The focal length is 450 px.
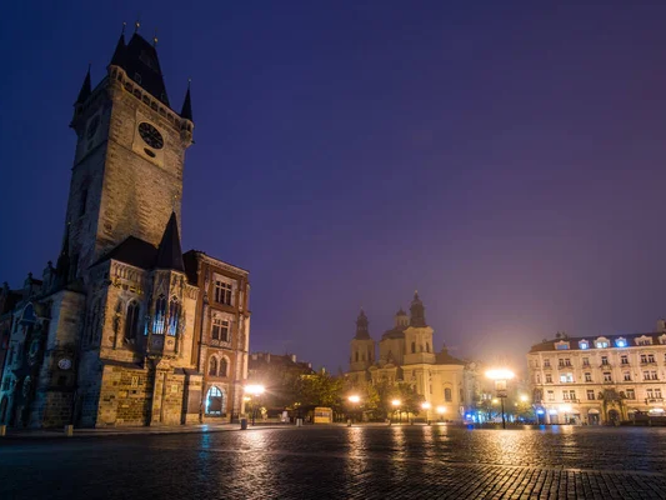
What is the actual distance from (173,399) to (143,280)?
31.4 feet

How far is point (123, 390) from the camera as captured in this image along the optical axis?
31839 mm

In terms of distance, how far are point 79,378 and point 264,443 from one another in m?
21.9

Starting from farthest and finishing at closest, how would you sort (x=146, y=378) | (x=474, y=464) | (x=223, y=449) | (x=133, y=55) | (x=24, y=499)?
1. (x=133, y=55)
2. (x=146, y=378)
3. (x=223, y=449)
4. (x=474, y=464)
5. (x=24, y=499)

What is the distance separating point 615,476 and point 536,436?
49.4 feet

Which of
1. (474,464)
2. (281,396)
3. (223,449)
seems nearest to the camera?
(474,464)

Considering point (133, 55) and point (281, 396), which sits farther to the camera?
point (281, 396)

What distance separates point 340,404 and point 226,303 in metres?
23.0

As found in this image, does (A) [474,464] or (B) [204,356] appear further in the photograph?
(B) [204,356]

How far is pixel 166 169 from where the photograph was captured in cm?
4582

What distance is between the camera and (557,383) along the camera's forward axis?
7379cm

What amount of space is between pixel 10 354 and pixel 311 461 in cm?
3912

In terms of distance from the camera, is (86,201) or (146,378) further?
(86,201)

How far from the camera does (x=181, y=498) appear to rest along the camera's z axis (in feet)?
22.5

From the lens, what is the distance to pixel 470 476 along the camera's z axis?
882 cm

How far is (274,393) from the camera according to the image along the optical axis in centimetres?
5728

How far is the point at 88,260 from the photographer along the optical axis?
3715 centimetres

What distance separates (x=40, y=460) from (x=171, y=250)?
25675mm

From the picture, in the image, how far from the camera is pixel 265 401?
5701 cm

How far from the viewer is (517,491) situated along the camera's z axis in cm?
721

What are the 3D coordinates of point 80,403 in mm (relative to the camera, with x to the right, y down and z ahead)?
(-18100, 10977, 32017)

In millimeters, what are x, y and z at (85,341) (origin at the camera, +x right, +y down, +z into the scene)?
(-18687, 6940, 33729)

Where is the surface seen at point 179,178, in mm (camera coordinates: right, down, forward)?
(-16218, -7563, 47234)
